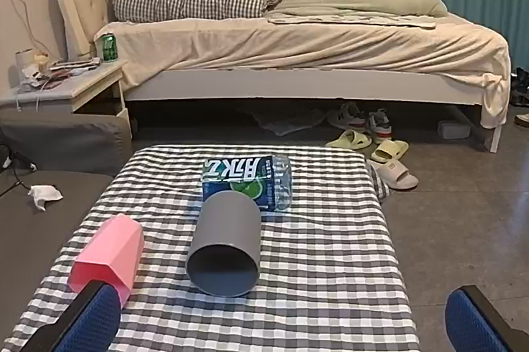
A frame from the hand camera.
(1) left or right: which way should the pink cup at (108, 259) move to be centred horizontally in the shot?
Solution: right
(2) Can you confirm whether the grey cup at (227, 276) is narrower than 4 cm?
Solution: No
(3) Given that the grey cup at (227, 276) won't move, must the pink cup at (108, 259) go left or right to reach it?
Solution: right
